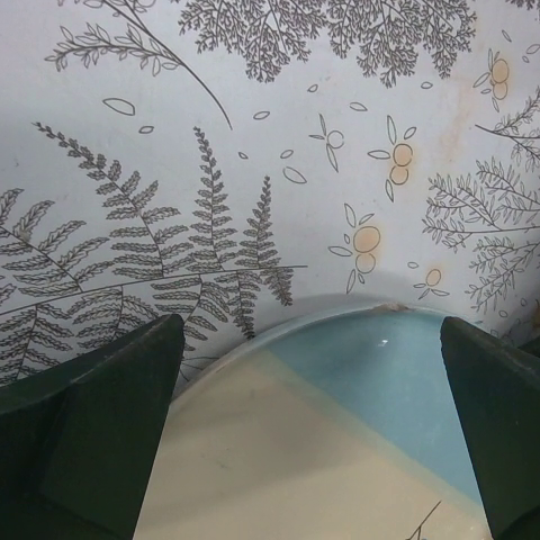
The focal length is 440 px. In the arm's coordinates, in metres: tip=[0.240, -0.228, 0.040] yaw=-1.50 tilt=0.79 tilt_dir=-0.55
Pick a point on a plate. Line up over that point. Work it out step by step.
Plate: pixel (320, 432)
Spot straight below the gripper: (280, 307)
Offset right in the picture ≈ 0.013 m
Offset up in the picture ≈ -0.055 m
Picture right, in the arm's axes = (cos(yaw), sin(yaw)) = (cos(-1.50), sin(-1.50)) = (0.071, -0.997)
Picture up, in the arm's axes = (-sin(yaw), cos(yaw)) = (0.997, 0.071)
Move = offset right × picture right + offset up × picture up = 0.013 × (0.071, -0.997) + (-0.055) × (0.997, 0.071) = (-0.054, -0.017) m
New position = tip + move = (0.240, -0.228) + (-0.054, -0.017) = (0.186, -0.245) m
Length of the move = √((-0.054)² + (-0.017)²) = 0.057 m
Already lined up (within 0.02 m)? 0.057 ≥ 0.02, so no
